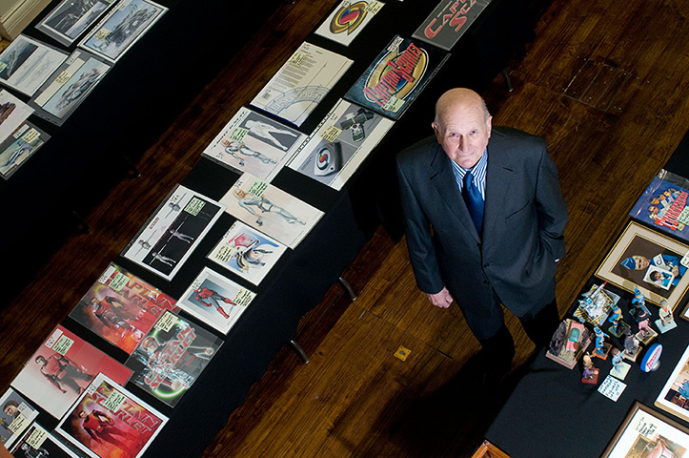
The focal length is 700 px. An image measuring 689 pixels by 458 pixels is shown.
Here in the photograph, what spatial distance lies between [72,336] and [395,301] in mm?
1885

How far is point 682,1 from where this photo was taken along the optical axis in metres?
5.11

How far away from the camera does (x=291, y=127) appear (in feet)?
13.5

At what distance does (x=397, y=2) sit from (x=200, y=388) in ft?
8.76

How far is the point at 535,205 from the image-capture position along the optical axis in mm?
2945

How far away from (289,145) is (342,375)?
4.61 feet

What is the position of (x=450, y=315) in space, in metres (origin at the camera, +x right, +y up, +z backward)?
(0.64, -0.52, -4.27)

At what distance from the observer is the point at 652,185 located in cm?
326

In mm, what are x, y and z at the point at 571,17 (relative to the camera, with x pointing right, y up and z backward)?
(1694, 1576, -5246)

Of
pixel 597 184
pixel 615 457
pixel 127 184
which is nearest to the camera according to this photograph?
pixel 615 457

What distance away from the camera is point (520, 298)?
3.18 metres

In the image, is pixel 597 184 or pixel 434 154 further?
pixel 597 184

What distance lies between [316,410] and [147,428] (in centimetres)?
109

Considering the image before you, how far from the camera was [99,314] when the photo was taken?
3752 mm

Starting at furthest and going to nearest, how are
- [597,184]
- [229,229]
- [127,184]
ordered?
1. [127,184]
2. [597,184]
3. [229,229]

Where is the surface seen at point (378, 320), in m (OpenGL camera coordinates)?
(0.21, -0.56, -4.36)

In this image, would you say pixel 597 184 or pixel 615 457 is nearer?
pixel 615 457

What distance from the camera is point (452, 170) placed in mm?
2754

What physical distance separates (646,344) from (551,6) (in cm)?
328

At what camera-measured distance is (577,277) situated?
421cm

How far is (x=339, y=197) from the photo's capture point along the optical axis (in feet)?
12.5

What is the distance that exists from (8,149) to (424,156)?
3088mm

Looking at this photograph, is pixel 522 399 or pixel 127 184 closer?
pixel 522 399
